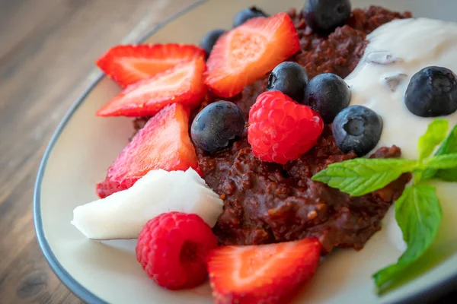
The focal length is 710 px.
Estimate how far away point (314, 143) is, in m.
0.191
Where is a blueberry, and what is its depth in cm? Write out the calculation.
Location: (217, 126)
Endpoints: (194, 143), (240, 109)
Apparent span = sqrt((240 - 194)^2 + (143 - 109)^2) = 57 px
Physical span ≈ 1.6 cm
Distance from the camera = focal length * physical span / apparent span = 710 * 1.6 / 57 = 19.9 cm
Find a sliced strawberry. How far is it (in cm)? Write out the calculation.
Location: (160, 92)
Endpoints: (97, 114), (202, 77)
Apparent span = sqrt((202 - 97)^2 + (114 - 77)^2) = 111 px
Physical span ≈ 3.7 cm
Distance from the camera = focal length * physical span / apparent span = 710 * 3.7 / 111 = 23.7 cm
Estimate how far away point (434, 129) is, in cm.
17.0
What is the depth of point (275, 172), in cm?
19.3
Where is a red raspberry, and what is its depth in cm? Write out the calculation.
Location: (175, 249)
Endpoints: (170, 289), (180, 212)
Apparent span = sqrt((180 - 170)^2 + (289 - 212)^2) = 78 px
Physical span ≈ 2.0 cm
Distance from the camera = focal length * physical span / apparent span = 710 * 2.0 / 78 = 18.2 cm
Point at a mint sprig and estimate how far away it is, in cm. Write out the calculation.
Location: (413, 232)
Endpoints: (385, 290), (430, 185)
Apparent span = sqrt((430 - 385)^2 + (290 - 185)^2) = 114 px
Physical span ≈ 2.7 cm
Distance from the camera = focal length * physical span / apparent span = 710 * 2.7 / 114 = 16.8 cm
